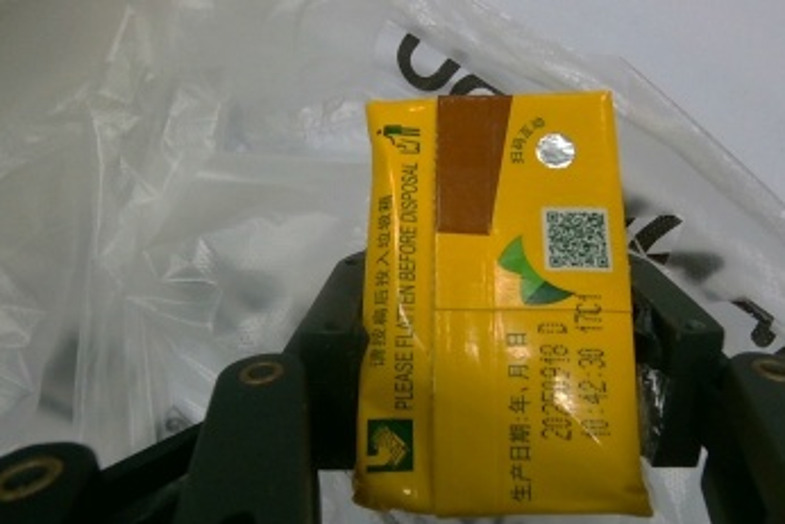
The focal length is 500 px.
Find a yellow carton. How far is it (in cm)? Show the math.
Location: (497, 386)
Opposite edges: (502, 98), (502, 513)
Apparent size = 513 − 98 = 415 px
Actual size ≈ 6.6 cm
Distance = focal length × actual size ÷ apparent size = 500 × 6.6 ÷ 415 = 8.0 cm
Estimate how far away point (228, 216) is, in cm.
17.5
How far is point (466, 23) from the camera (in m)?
0.211
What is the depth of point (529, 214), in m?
0.081
